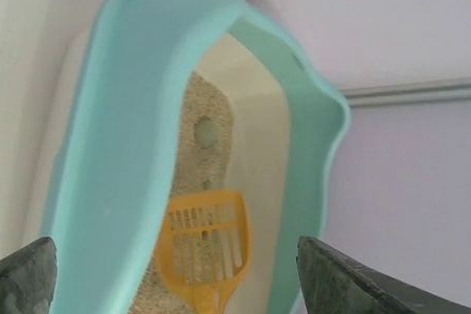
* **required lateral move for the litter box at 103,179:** Left
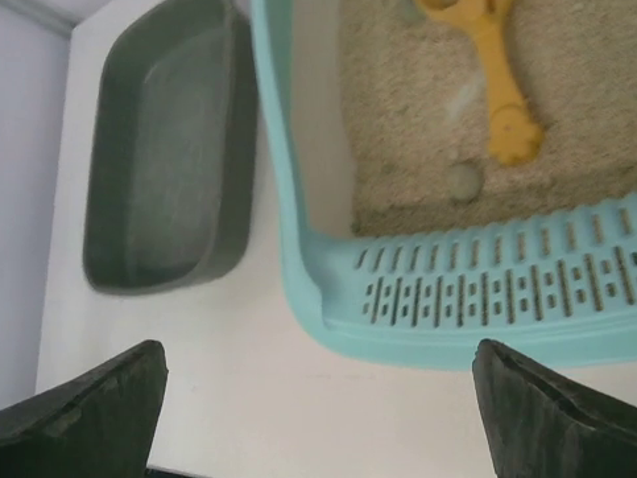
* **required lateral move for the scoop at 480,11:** Right
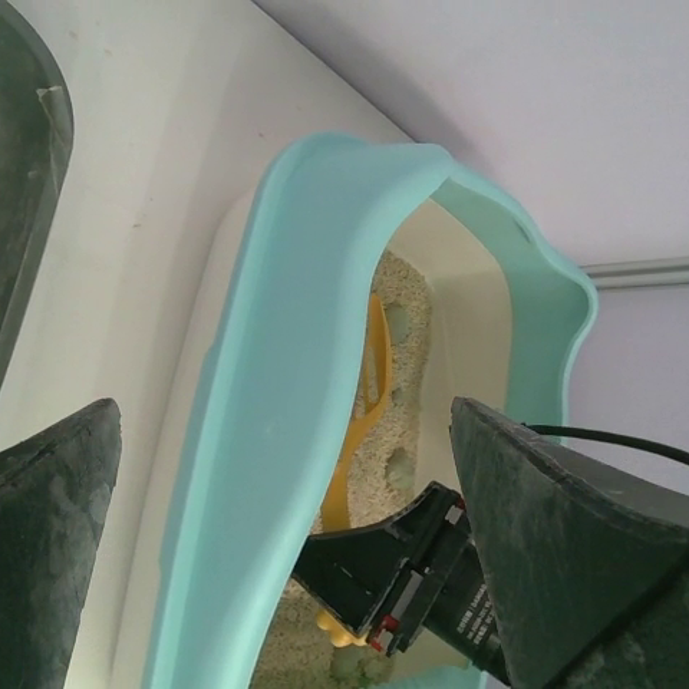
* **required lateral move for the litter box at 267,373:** Left
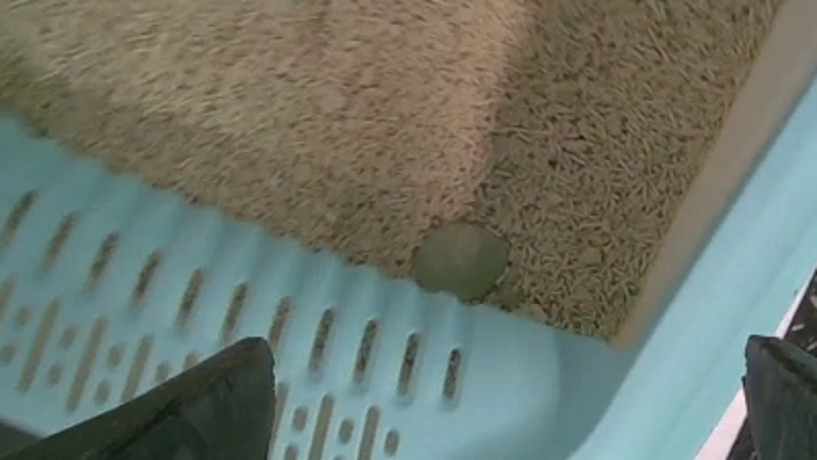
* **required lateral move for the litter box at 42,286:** Left
